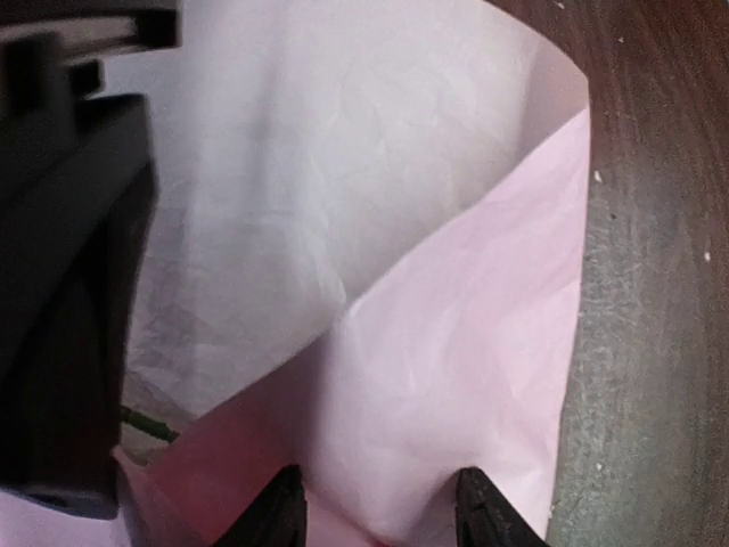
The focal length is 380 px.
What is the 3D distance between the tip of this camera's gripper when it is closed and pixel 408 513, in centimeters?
2.0

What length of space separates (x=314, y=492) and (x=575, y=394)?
9.0cm

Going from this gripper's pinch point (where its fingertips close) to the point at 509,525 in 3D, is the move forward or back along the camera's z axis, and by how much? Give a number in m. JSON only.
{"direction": "back", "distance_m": 0.031}

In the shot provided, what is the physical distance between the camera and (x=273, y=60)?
143 mm

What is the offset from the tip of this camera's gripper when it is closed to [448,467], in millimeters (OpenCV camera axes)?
(21, 1, 11)

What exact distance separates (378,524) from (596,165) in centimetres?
14.2

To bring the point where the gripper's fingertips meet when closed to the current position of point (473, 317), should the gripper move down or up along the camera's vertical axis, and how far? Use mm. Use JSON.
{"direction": "up", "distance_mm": 43}

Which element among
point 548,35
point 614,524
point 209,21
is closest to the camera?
point 614,524

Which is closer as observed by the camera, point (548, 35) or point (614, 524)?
point (614, 524)

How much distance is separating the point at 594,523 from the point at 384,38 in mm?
207

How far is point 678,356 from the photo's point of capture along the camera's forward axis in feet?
0.353

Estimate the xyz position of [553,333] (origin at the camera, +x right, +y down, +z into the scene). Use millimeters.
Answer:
(59, 16, 116)

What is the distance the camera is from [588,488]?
0.109 m

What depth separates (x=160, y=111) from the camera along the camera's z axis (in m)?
0.150

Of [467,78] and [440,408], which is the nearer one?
[440,408]

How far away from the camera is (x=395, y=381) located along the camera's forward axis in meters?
0.111

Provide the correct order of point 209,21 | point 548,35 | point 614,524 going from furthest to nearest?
point 209,21 → point 548,35 → point 614,524

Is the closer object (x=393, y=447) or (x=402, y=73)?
(x=393, y=447)

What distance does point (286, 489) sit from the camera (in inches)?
3.21

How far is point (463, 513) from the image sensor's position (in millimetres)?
85

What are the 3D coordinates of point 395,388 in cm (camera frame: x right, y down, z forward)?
(0.6, 3.0, 11.0)

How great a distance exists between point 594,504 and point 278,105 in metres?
0.195

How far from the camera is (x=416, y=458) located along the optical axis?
0.342 ft

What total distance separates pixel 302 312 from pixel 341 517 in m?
0.068

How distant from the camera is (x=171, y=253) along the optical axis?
0.138 metres

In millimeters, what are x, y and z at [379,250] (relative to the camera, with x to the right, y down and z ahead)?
(2, -12, 126)

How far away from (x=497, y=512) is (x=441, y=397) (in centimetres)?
4.5
